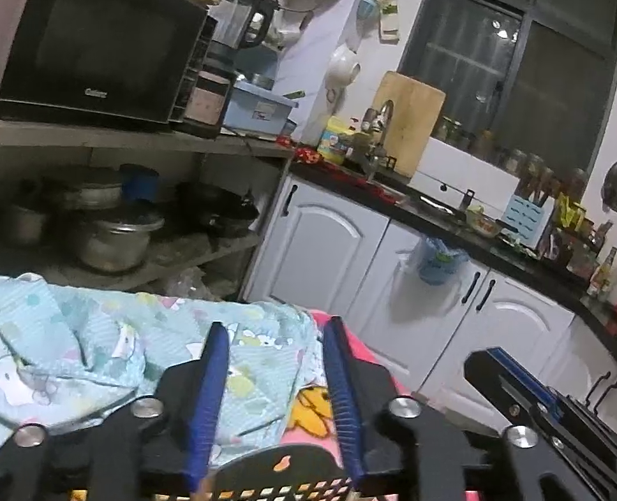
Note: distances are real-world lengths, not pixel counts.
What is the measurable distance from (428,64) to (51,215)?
191.2cm

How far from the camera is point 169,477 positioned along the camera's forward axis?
0.062 m

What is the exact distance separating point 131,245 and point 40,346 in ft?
1.734

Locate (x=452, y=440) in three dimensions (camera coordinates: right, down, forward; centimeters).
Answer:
(3.1, 3.9, 7.1)

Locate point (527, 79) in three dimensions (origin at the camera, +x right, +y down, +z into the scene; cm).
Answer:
(117.4, -87.6, 169.7)

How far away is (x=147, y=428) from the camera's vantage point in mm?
69

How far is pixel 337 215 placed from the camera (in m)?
1.449

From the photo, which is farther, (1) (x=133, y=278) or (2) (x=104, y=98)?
(1) (x=133, y=278)

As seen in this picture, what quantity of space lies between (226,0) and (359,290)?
3.549 feet

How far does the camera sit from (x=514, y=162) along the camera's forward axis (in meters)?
1.728

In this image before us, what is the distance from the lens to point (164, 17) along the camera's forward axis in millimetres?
591

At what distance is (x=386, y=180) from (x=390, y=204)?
50.8 cm

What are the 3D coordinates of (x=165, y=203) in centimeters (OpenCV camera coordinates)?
(-52.6, -17.4, 138.4)

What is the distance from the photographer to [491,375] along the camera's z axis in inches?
6.77

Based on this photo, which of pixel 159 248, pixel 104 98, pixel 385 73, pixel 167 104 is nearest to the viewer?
pixel 104 98

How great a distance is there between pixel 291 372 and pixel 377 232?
3.127 ft

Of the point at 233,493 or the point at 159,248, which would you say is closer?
the point at 233,493

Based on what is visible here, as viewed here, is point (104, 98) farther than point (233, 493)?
Yes

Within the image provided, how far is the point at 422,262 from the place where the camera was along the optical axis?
1.274 metres

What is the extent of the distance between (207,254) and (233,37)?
64.0cm

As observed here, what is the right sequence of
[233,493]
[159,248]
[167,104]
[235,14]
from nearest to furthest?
[233,493] → [167,104] → [235,14] → [159,248]

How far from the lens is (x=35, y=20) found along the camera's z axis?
38.2 centimetres

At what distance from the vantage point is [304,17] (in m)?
1.514
